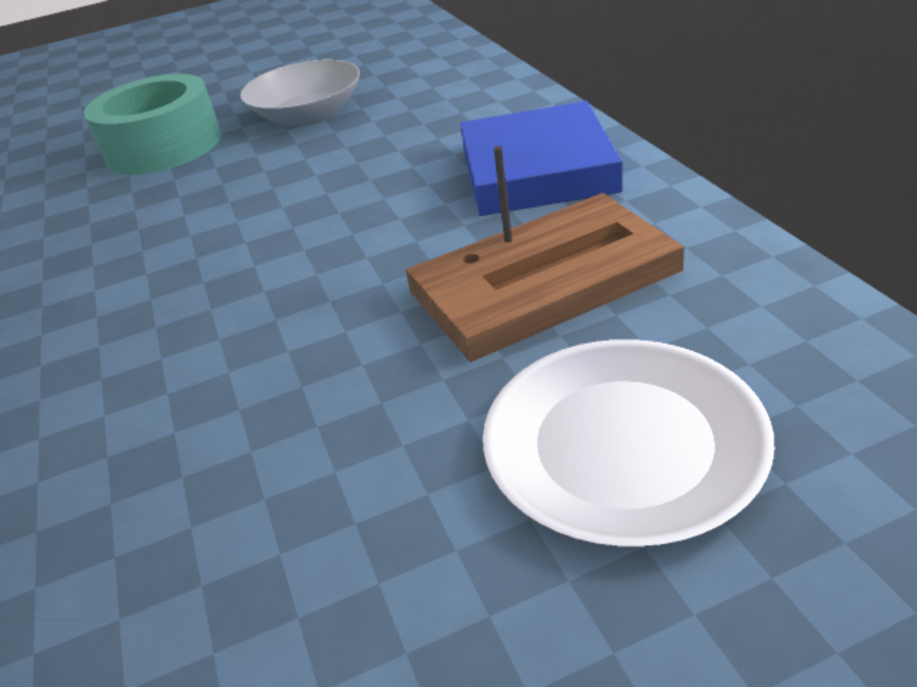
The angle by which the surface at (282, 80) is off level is 52 deg.
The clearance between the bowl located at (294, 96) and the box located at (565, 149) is 13.8 centimeters.
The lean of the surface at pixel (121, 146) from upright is 0 deg.
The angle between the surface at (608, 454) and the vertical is 90 deg.
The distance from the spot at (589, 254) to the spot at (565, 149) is 12.8 centimeters.
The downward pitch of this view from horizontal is 39 deg.
